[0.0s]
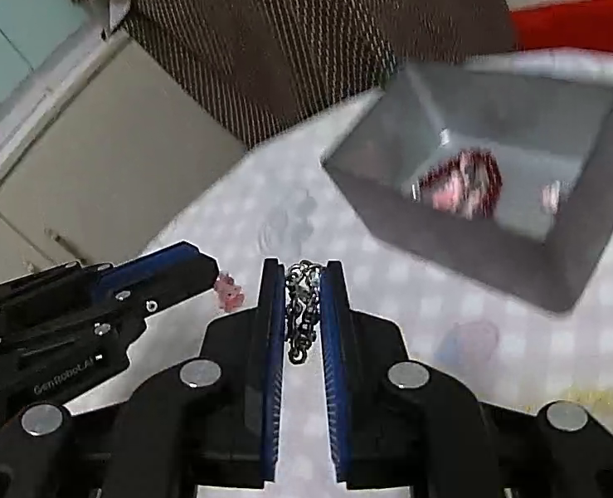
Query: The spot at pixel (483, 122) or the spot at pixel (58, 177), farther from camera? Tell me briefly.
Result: I'd go with the spot at pixel (58, 177).
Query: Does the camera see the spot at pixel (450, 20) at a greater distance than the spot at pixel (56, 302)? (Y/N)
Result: Y
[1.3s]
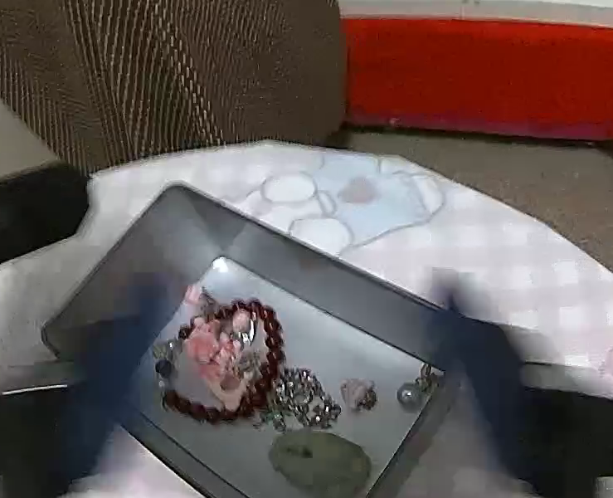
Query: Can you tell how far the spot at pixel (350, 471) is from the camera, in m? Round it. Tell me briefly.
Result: Around 0.20 m.
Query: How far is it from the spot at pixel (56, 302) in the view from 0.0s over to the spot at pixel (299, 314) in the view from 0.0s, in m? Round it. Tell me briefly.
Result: Roughly 0.16 m in a straight line.
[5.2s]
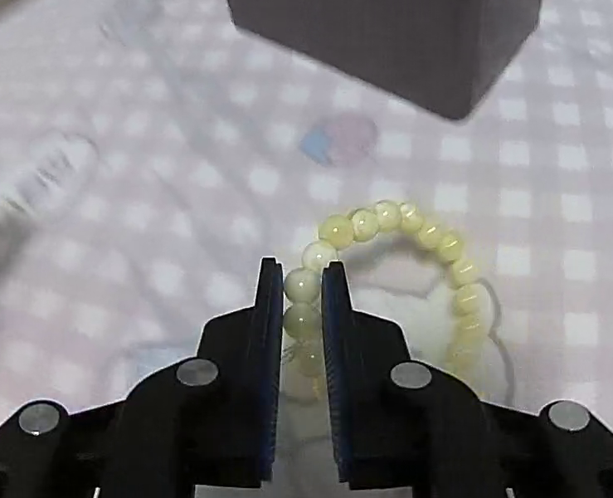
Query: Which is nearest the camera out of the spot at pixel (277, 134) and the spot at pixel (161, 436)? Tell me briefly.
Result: The spot at pixel (161, 436) sits closer.
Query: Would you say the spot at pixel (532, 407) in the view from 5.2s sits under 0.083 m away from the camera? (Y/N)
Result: N
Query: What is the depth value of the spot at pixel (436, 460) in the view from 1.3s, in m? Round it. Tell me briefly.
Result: It's roughly 0.20 m from the lens.
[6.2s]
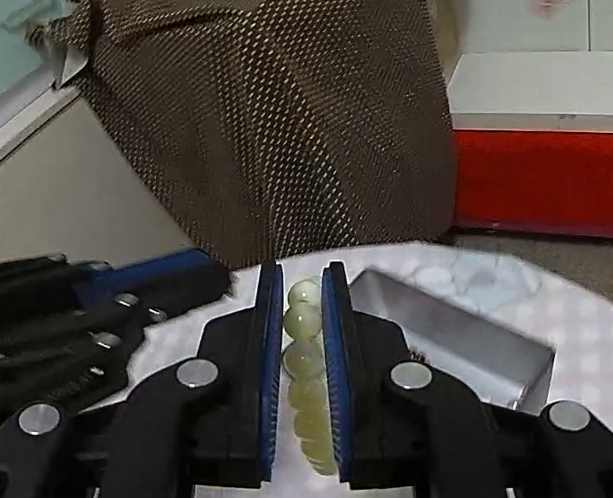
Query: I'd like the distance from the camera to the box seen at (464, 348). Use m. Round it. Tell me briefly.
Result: I'd estimate 0.33 m.
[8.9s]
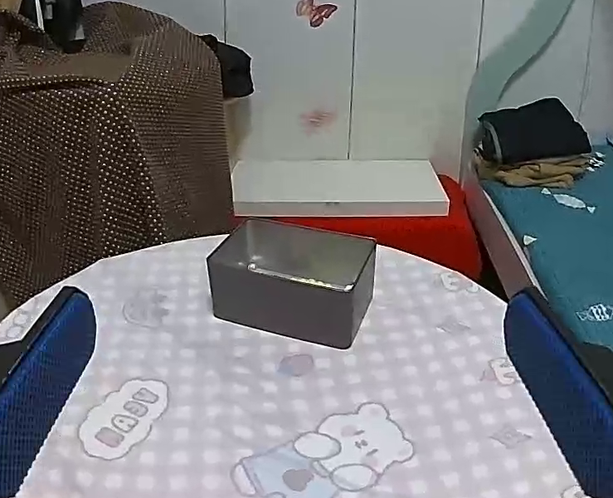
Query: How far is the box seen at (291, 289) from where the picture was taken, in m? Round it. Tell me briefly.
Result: The camera is 0.46 m from the box seen at (291, 289).
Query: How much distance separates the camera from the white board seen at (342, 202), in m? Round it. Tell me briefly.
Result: 1.40 m or so.
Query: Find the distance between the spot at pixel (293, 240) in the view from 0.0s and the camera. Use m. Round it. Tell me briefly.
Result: It's 0.37 m away.
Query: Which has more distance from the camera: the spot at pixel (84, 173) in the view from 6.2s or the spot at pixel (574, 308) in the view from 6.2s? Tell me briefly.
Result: The spot at pixel (84, 173) in the view from 6.2s, I'd say.
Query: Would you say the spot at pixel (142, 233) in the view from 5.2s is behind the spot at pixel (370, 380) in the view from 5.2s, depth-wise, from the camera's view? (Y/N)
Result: Y
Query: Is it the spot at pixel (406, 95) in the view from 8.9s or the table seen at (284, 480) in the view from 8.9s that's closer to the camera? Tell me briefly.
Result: That would be the table seen at (284, 480) in the view from 8.9s.
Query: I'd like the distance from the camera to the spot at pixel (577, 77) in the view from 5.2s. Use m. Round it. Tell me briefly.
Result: I'd estimate 0.20 m.
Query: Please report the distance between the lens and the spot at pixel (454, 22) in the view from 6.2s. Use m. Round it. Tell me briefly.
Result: Approximately 1.24 m.
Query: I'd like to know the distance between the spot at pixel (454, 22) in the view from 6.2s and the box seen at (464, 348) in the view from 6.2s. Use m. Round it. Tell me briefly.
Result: About 1.16 m apart.
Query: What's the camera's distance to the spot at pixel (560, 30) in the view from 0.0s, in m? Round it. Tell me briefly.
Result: It's 0.93 m away.
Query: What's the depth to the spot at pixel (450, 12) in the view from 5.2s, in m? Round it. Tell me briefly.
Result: Its depth is about 0.16 m.
